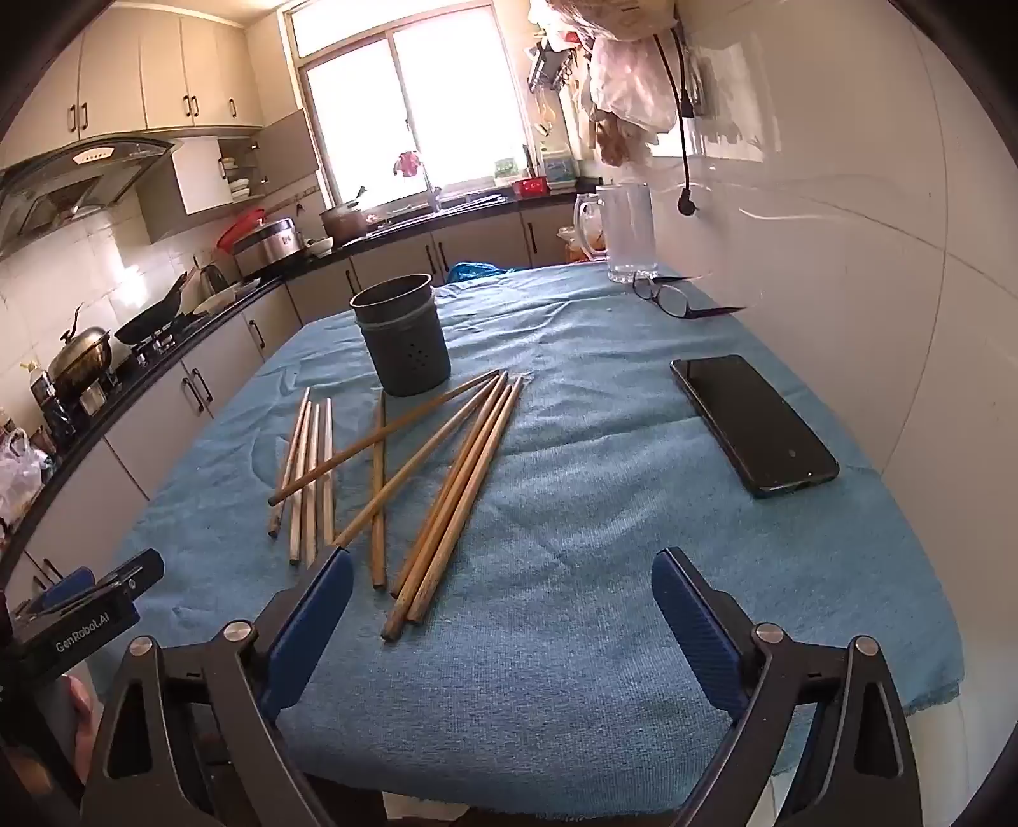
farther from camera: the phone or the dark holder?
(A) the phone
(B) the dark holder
B
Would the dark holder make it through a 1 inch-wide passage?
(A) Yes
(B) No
B
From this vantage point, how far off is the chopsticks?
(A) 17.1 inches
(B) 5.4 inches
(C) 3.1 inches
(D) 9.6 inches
D
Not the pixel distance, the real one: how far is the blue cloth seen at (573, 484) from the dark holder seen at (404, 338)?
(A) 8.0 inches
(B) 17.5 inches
A
